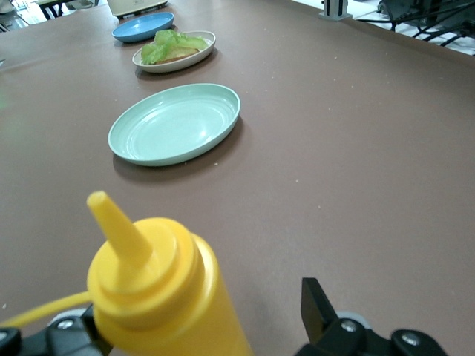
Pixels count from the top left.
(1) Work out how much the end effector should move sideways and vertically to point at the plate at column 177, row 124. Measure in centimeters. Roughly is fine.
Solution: left by 8 centimetres and up by 11 centimetres
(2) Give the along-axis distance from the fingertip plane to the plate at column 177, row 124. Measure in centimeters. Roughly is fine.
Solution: 29 centimetres
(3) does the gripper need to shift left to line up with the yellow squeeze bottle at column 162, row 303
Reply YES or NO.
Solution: YES
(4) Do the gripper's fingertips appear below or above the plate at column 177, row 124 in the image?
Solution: below
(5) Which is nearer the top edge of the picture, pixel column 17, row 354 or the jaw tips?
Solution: the jaw tips
